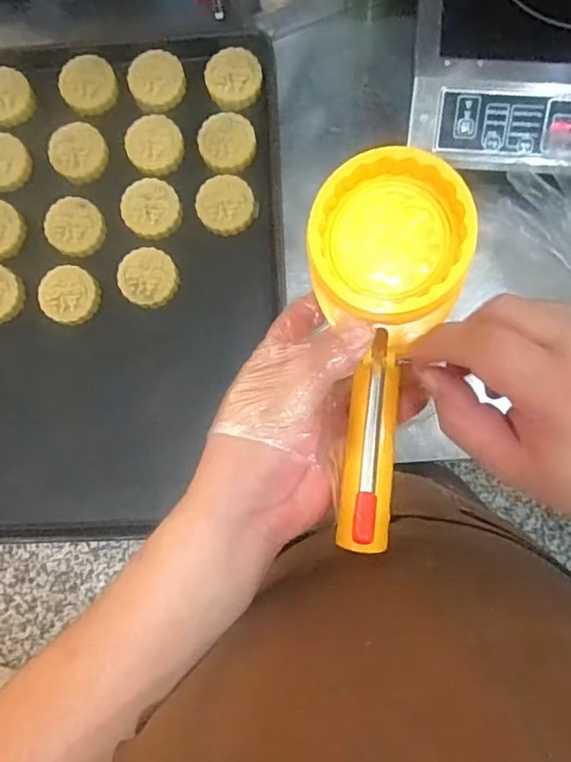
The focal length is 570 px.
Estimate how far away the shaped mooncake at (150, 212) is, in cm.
68.4
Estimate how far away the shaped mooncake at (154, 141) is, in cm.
69.6
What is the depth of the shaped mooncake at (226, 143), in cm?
68.9
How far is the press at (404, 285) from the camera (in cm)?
28.9
